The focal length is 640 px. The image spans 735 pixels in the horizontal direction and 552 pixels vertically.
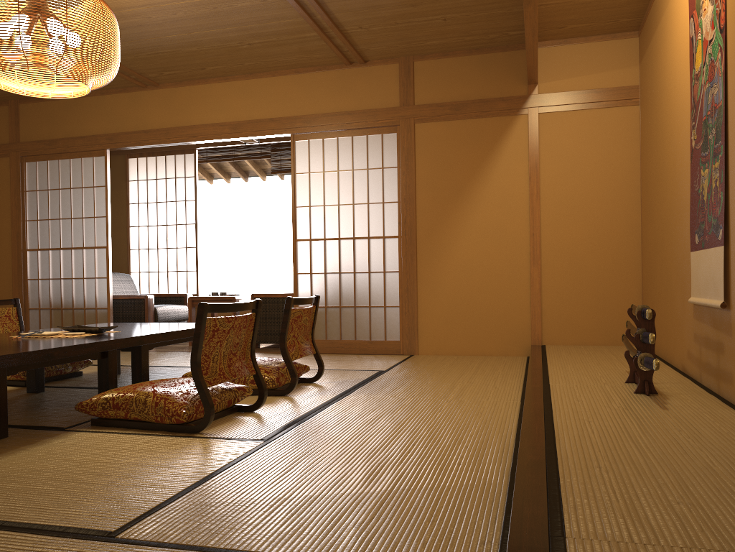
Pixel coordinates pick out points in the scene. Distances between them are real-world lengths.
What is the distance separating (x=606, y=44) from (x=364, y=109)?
1977 millimetres

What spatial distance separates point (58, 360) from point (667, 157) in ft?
11.7

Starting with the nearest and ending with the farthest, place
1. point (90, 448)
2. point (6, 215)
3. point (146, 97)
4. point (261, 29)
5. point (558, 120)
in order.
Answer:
point (90, 448), point (261, 29), point (558, 120), point (146, 97), point (6, 215)

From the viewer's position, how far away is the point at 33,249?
6.37m

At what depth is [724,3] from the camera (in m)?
2.64

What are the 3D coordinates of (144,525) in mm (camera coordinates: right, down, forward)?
(-573, 608, 1636)

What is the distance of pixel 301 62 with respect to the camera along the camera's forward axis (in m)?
5.42

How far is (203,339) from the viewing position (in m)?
2.65

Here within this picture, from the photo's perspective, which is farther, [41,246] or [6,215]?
[41,246]

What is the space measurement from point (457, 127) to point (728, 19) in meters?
2.73

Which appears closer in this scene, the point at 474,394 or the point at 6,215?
the point at 474,394

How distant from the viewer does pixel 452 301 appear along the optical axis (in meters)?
5.26

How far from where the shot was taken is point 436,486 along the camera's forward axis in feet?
6.24

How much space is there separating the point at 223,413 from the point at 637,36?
4170 mm

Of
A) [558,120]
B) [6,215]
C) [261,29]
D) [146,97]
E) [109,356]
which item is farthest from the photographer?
[6,215]

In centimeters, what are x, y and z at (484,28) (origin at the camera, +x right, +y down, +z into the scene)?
(87, -194, 476)

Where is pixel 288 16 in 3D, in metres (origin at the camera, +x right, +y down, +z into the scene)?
(-0.56, -1.92, 4.50)

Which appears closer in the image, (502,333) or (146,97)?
(502,333)

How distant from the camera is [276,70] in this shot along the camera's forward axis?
561cm

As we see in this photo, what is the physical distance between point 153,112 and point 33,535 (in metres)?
5.07

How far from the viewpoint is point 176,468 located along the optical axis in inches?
84.4

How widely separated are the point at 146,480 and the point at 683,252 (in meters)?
2.95

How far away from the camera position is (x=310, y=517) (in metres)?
1.67
